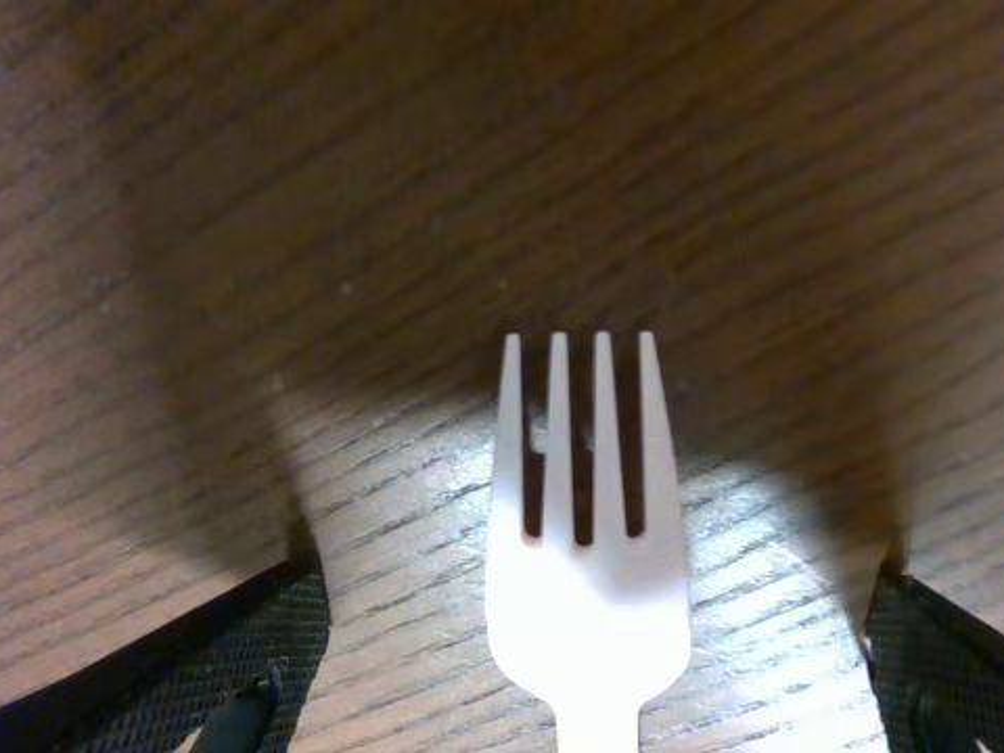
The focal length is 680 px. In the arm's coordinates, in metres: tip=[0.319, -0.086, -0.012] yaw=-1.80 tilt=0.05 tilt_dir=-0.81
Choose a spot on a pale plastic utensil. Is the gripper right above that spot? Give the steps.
Pale plastic utensil: at (586, 603)
Going straight down, the gripper lands at: (590, 622)
Offset right in the image ~ 0.000 m
Offset up in the image ~ 0.009 m
Image right, in the arm's axes = (cos(yaw), sin(yaw)) = (cos(-1.80), sin(-1.80)) = (-0.227, -0.974)
Image up, in the arm's axes = (-sin(yaw), cos(yaw)) = (0.974, -0.227)
Move = offset right * image right + offset up * image up = 0.000 * (-0.227, -0.974) + 0.009 * (0.974, -0.227) = (0.009, -0.002) m
New position = tip + move = (0.319, -0.086) + (0.009, -0.002) = (0.328, -0.088) m
Length of the move = sqrt(0.009**2 + (-0.002)**2) = 0.009 m
Lined up (within 0.02 m)? 0.009 < 0.02, so yes
